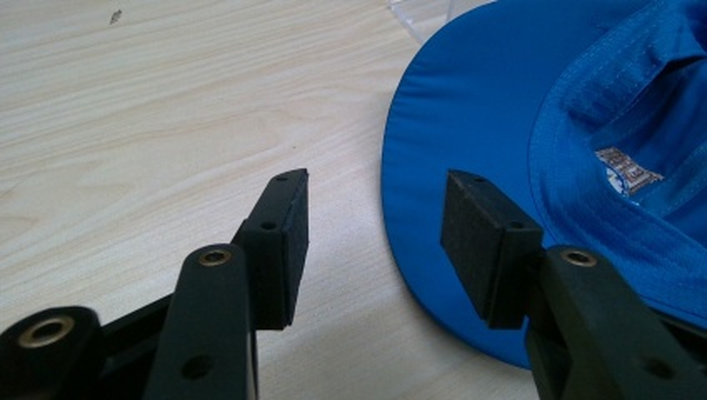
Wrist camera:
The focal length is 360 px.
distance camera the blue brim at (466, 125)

0.175m

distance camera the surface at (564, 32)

0.170m

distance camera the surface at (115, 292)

0.145m

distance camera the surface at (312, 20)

0.236m

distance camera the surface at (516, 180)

0.167m

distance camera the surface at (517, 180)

0.167m

